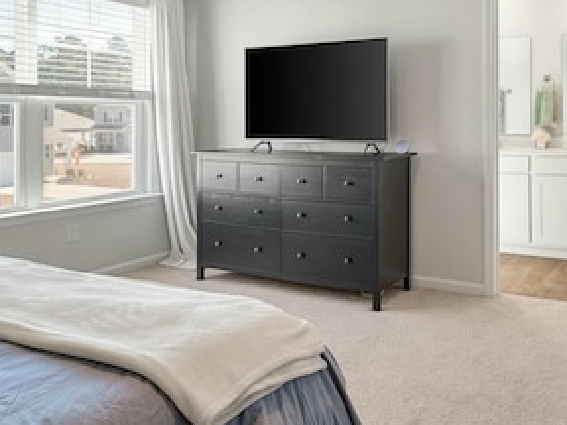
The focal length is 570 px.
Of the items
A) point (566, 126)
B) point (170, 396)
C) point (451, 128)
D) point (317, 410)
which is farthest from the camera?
point (566, 126)

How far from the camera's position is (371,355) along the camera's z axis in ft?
9.78

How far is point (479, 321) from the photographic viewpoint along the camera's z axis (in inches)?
130

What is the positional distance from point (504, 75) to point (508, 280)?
6.55 feet

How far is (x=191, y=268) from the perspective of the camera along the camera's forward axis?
479cm

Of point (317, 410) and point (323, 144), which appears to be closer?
point (317, 410)

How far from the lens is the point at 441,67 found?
370 cm

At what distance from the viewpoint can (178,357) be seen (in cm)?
143

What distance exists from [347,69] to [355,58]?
4.0 inches

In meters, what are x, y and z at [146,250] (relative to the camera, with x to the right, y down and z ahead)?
(-1.02, 0.27, 4.92)

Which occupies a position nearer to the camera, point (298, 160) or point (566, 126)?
point (298, 160)

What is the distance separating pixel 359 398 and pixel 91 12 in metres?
3.38

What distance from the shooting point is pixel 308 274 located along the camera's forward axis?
13.0ft

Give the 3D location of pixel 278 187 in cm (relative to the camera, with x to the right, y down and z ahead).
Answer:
(-1, -18, 403)

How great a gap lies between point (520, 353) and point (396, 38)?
2.22 metres

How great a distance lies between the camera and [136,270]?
15.6 feet

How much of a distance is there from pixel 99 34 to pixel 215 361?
144 inches

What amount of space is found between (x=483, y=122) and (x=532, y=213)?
1.50 meters

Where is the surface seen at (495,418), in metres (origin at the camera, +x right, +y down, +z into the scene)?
(0.84, 0.80, 2.28)

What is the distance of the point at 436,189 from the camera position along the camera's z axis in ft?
12.7

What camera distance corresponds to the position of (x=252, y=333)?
1588mm

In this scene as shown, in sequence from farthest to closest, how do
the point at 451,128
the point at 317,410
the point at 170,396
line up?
the point at 451,128
the point at 317,410
the point at 170,396

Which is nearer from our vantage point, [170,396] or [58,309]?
[170,396]
